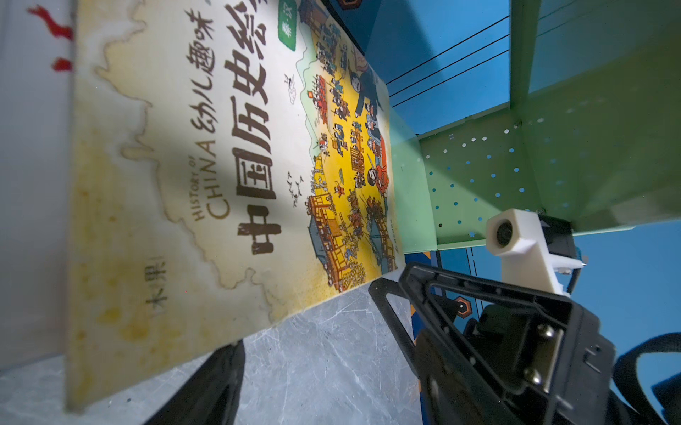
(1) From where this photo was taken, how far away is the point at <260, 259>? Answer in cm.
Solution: 10.0 cm
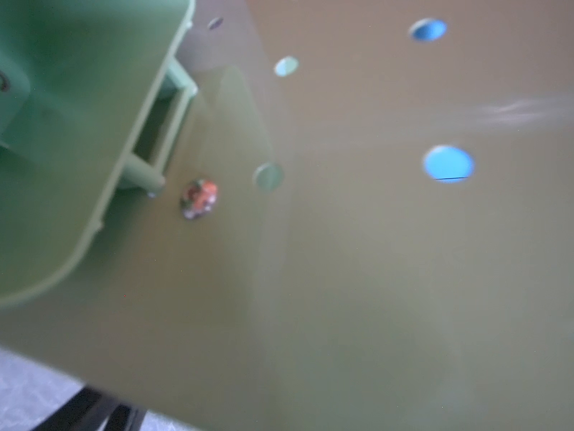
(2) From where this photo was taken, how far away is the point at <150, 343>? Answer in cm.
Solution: 5.1 cm
